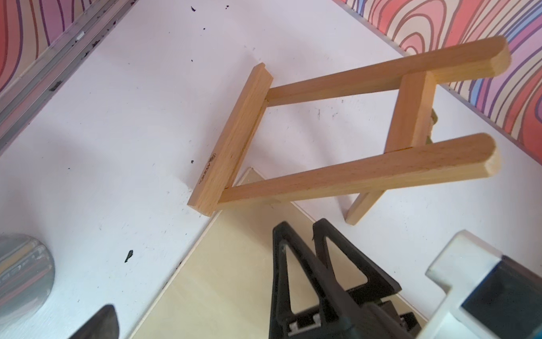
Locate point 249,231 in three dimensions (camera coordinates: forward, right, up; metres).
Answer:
(0.343, -0.029, -0.075)

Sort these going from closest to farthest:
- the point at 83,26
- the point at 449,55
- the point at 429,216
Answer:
1. the point at 449,55
2. the point at 83,26
3. the point at 429,216

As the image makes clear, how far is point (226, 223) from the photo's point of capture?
334 millimetres

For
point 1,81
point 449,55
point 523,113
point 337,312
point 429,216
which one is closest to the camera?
point 337,312

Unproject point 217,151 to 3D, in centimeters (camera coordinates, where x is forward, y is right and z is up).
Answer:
(31.7, -6.6, 2.1)

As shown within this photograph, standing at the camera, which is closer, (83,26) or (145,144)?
(145,144)

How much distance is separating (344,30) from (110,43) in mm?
385

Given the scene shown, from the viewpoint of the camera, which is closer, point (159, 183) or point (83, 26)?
point (159, 183)

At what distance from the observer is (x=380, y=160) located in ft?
0.65

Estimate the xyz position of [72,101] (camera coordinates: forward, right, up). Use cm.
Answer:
(29.7, -24.2, 7.8)

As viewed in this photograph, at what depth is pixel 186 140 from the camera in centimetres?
34.0

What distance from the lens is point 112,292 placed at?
0.888 feet

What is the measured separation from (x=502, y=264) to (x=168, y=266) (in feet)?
0.93

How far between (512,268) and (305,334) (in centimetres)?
11.7

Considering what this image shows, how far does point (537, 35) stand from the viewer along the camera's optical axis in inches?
18.82

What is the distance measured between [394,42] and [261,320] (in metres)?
0.53

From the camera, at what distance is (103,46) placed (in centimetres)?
32.5

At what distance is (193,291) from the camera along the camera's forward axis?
301 millimetres

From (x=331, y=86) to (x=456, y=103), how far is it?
1.320ft

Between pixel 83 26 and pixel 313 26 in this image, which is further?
pixel 313 26

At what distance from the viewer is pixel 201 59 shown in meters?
0.38

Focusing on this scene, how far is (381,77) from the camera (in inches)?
9.54

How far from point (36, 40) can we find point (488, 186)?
75.7 centimetres
